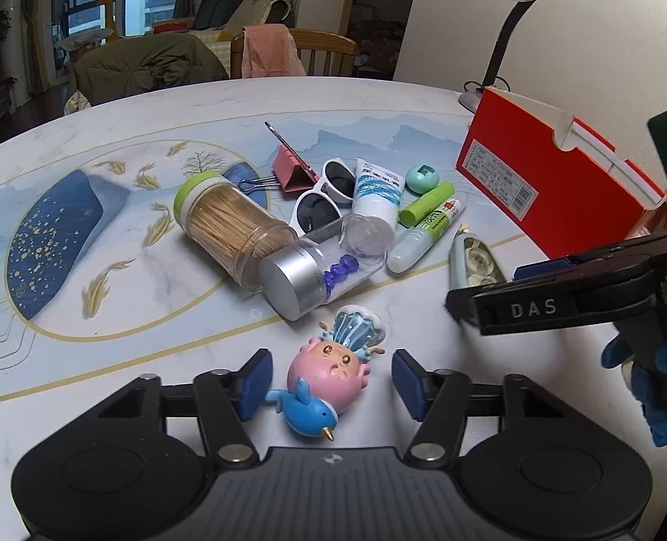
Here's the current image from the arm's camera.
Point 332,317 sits 0.197 meters from the camera.
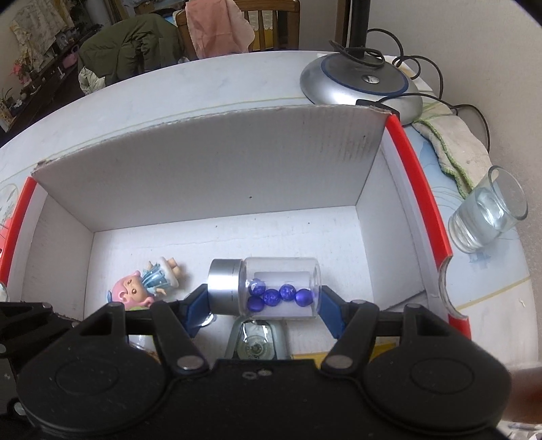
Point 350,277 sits 0.198 meters from the camera.
